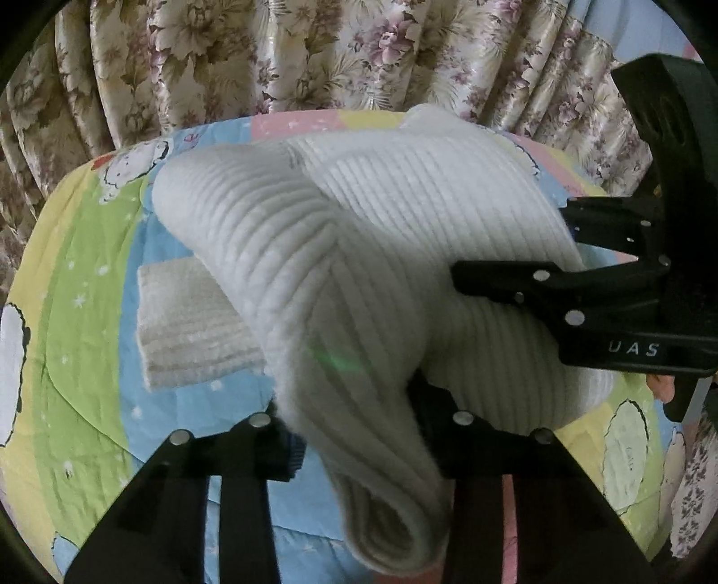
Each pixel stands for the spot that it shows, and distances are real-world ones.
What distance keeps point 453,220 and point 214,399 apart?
0.484 ft

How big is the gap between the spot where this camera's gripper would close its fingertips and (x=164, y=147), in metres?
0.336

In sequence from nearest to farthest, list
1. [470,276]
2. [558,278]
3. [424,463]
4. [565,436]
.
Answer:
[424,463], [558,278], [470,276], [565,436]

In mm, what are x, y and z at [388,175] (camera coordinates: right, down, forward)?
(14, -58, 125)

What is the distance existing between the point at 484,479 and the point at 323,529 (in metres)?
0.097

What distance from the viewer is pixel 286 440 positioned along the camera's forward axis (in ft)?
0.232

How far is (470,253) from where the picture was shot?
0.113 m

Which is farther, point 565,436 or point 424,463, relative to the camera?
point 565,436

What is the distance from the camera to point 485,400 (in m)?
0.095

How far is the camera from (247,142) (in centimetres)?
25.3

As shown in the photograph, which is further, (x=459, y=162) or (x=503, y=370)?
(x=459, y=162)

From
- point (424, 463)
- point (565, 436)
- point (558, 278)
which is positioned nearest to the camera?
point (424, 463)

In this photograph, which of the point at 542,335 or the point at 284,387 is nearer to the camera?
the point at 284,387

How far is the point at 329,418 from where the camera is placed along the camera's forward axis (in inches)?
2.85

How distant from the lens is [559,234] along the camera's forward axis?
10.0cm

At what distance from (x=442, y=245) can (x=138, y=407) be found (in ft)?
0.597

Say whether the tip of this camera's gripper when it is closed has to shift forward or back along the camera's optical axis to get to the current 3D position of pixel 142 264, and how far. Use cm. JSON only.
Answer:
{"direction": "forward", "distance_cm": 2.5}

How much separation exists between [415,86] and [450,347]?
0.664 m

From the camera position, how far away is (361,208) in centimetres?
12.1

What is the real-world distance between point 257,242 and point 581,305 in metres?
0.121

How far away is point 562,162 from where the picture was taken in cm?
43.0

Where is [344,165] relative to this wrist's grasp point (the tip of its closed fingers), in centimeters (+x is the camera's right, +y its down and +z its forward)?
(-0.7, -10.2, 0.2)

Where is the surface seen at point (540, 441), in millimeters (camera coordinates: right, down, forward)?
(52, 42, 58)

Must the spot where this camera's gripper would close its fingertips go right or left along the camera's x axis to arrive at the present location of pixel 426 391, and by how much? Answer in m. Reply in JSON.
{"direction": "right", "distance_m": 0.024}

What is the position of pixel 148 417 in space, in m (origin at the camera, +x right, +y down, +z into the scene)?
(-0.117, 0.068, 0.109)

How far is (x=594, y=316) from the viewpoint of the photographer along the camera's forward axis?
0.213ft

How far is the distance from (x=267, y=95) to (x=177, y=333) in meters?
0.526
